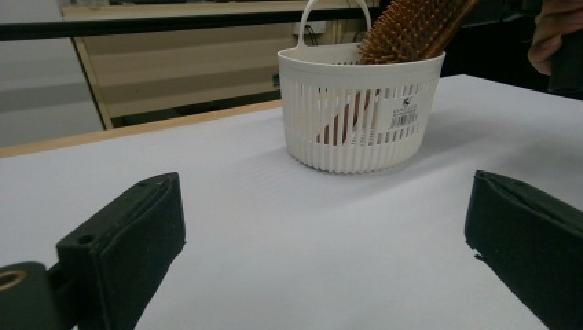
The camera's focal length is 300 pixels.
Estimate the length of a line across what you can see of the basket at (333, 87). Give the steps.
Actual size ≈ 13.8 cm
Edges: (283, 97), (427, 118)
Size in pixels = √((427 - 283)² + (118 - 97)²) = 146 px
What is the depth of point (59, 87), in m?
1.118
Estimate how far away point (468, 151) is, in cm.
31.9
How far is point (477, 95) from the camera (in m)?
0.489
